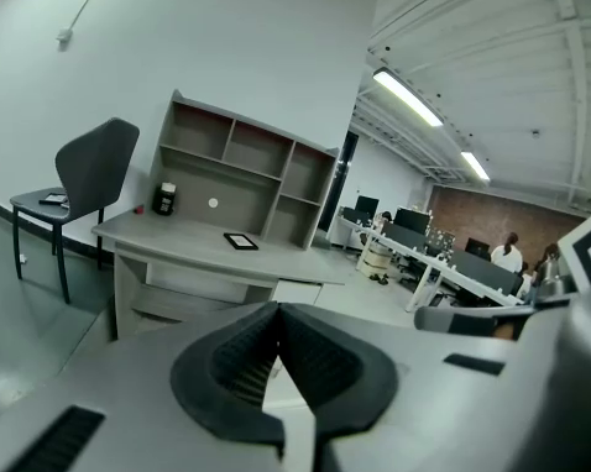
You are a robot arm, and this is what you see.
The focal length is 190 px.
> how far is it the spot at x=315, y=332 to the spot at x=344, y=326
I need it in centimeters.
They're about 1.3 cm apart.
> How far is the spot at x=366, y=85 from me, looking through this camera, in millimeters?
It's 2134 mm away.
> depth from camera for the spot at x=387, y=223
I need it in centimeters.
The camera is 299.9 cm from the spot at x=387, y=223.
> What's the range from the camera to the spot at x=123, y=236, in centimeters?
It's about 47.1 cm away.
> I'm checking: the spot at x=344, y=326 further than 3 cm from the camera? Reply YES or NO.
YES
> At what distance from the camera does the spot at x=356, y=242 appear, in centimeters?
About 454.2 cm from the camera.
